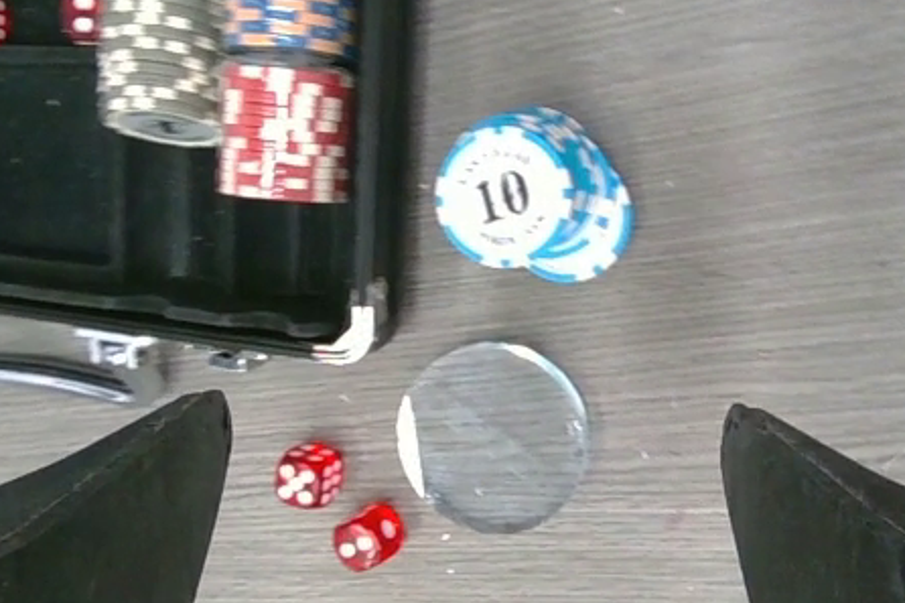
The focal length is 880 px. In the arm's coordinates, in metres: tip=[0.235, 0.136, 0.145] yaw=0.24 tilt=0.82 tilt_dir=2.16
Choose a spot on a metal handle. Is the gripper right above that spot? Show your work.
Metal handle: at (96, 384)
Spot straight below the gripper: (626, 331)
Offset right in the image ≈ -0.200 m
Offset up in the image ≈ -0.029 m
Image right, in the arm's axes = (cos(yaw), sin(yaw)) = (cos(0.24), sin(0.24)) = (0.971, 0.238)
Image up, in the arm's axes = (-sin(yaw), cos(yaw)) = (-0.238, 0.971)
Move = offset right · image right + offset up · image up = -0.200 · (0.971, 0.238) + (-0.029) · (-0.238, 0.971) = (-0.187, -0.076) m
Target = tip + move = (0.235, 0.136) + (-0.187, -0.076) = (0.048, 0.060) m
Length of the move = √((-0.187)² + (-0.076)²) = 0.202 m
Lined up (within 0.02 m)? 0.202 ≥ 0.02, so no
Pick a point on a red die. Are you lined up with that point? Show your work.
Red die: at (370, 537)
Spot straight below the gripper: (626, 331)
Offset right in the image ≈ -0.082 m
Offset up in the image ≈ -0.073 m
Image right, in the arm's axes = (cos(yaw), sin(yaw)) = (cos(0.24), sin(0.24)) = (0.971, 0.238)
Image up, in the arm's axes = (-sin(yaw), cos(yaw)) = (-0.238, 0.971)
Move = offset right · image right + offset up · image up = -0.082 · (0.971, 0.238) + (-0.073) · (-0.238, 0.971) = (-0.062, -0.090) m
Target = tip + move = (0.235, 0.136) + (-0.062, -0.090) = (0.173, 0.046) m
Length of the move = √((-0.062)² + (-0.090)²) = 0.109 m
Lined up (within 0.02 m)? 0.109 ≥ 0.02, so no
